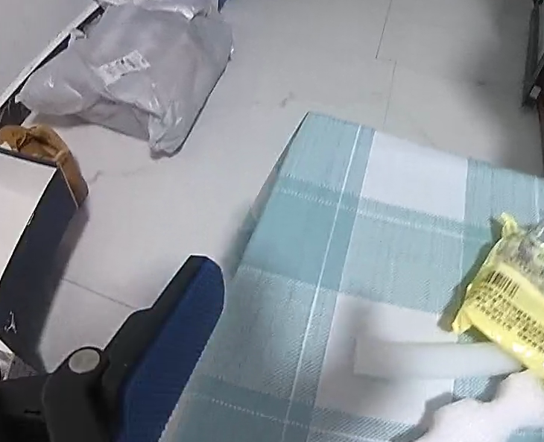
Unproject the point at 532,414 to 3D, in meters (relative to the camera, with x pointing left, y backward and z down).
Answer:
(-0.126, -0.197, 0.108)

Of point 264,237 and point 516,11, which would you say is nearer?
point 264,237

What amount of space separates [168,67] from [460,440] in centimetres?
77.1

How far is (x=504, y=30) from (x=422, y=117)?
57.2cm

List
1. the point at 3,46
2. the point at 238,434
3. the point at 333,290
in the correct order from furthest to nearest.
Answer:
1. the point at 3,46
2. the point at 333,290
3. the point at 238,434

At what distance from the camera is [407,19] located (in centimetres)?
117.6

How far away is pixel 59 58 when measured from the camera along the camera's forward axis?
0.779 meters

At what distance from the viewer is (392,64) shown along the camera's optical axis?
1047 millimetres

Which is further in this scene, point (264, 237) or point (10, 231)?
point (10, 231)

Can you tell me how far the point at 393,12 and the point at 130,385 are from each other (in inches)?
52.52

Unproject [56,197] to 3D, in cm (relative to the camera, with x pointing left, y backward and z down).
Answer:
(29.3, -57.0, -2.0)

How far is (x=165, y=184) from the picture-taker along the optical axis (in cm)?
81.2

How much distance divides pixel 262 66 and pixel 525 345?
0.916 meters

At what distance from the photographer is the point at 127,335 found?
0.087 meters

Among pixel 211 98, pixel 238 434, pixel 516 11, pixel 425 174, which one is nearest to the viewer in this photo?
pixel 238 434

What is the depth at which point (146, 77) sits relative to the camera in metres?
0.776

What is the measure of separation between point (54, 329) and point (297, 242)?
1.780 ft

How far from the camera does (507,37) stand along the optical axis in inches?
45.74

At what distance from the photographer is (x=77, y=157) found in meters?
0.831

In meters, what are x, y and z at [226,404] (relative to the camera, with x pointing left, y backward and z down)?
(0.027, -0.223, 0.094)

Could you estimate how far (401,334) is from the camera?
244mm

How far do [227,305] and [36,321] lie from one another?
0.546 m

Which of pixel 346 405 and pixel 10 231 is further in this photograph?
pixel 10 231
